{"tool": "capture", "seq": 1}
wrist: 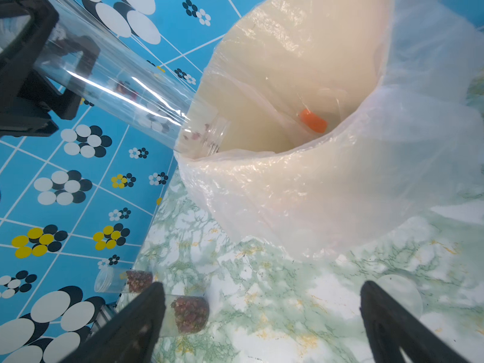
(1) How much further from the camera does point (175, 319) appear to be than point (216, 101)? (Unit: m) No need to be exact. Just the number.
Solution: 0.12
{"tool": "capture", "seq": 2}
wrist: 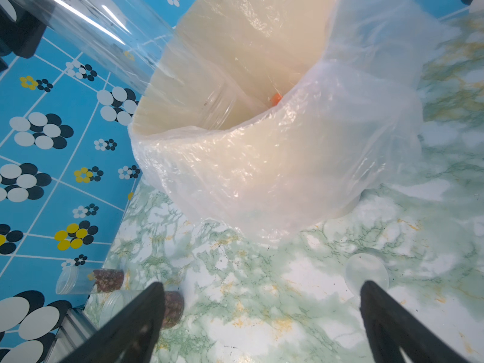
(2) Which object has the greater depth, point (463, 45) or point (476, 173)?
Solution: point (463, 45)
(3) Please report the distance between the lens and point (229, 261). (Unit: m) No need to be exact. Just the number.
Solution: 0.40
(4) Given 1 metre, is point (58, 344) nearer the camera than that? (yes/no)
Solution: Yes.
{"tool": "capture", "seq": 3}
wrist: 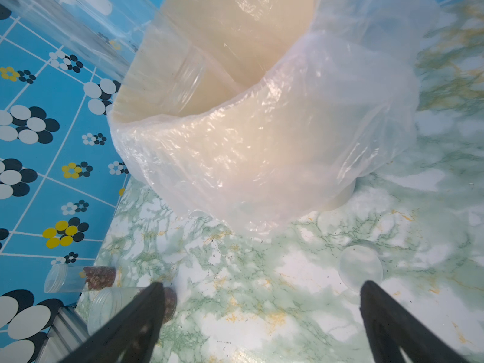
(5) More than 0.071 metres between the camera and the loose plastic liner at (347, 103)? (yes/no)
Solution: Yes.
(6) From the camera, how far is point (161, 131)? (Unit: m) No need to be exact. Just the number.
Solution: 0.13
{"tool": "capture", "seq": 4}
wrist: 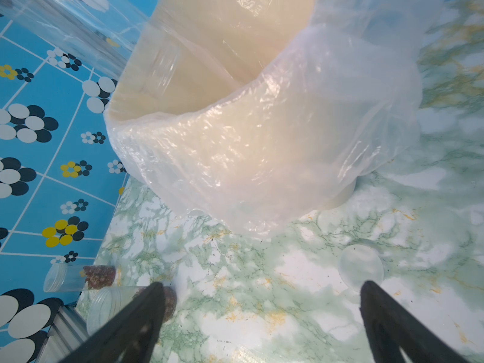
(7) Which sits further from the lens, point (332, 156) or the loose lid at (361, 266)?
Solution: loose lid at (361, 266)
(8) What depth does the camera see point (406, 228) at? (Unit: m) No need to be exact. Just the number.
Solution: 0.25
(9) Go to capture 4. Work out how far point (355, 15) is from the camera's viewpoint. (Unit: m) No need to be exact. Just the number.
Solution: 0.09
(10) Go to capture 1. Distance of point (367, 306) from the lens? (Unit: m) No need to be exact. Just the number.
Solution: 0.08
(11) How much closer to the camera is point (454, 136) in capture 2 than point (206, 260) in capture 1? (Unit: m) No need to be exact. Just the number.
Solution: 0.22
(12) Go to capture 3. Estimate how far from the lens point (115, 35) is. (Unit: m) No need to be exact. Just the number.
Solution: 0.63
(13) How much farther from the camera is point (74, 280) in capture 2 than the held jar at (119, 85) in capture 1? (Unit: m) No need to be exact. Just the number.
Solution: 0.30
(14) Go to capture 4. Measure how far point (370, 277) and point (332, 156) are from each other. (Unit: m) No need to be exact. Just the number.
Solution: 0.23
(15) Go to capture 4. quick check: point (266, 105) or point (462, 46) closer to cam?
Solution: point (266, 105)
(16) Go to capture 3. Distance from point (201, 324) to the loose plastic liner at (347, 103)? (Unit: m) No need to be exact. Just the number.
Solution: 0.40
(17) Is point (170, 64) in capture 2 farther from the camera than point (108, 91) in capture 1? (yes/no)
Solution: Yes.
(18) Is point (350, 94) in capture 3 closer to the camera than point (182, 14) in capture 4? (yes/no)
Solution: Yes.
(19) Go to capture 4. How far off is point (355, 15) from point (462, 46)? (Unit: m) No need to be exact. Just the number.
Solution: 0.37
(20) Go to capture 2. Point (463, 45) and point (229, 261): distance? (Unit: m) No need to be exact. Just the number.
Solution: 0.54
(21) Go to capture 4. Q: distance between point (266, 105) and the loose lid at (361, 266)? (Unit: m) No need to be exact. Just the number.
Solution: 0.27
